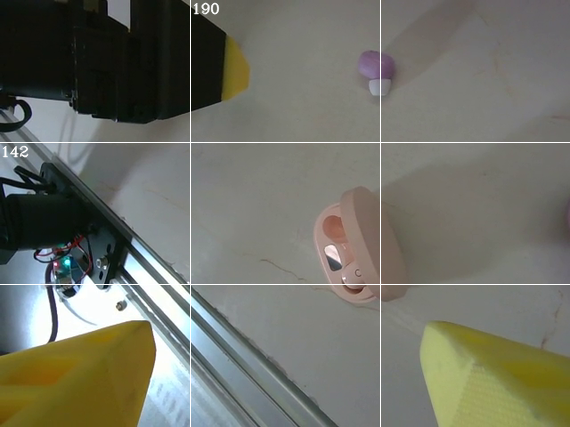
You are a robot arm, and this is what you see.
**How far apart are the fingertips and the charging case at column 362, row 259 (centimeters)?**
7.7 cm

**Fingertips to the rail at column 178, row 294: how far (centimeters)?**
25.0 cm

